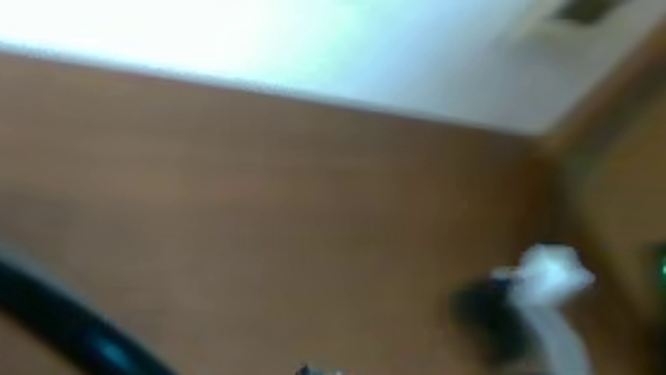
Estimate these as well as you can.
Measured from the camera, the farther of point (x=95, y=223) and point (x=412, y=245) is point (x=412, y=245).
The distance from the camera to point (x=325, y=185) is 76.9cm.
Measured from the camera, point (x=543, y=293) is 36.8cm away.
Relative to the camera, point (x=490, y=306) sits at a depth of 37.4cm.
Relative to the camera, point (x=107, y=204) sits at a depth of 60.8cm.
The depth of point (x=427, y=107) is 94.1cm.
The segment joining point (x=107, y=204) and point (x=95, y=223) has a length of 2.2cm.
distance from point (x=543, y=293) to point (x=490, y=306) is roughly 2.6cm
